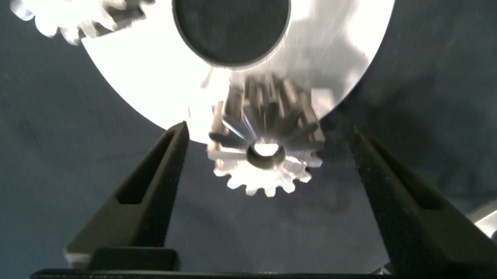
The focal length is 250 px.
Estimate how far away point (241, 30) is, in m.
0.12
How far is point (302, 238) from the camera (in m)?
0.20
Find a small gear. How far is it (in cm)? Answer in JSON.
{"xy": [266, 135], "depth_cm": 10.4}
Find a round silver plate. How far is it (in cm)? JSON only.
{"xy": [172, 84], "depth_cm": 12.7}
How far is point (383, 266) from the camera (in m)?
0.22
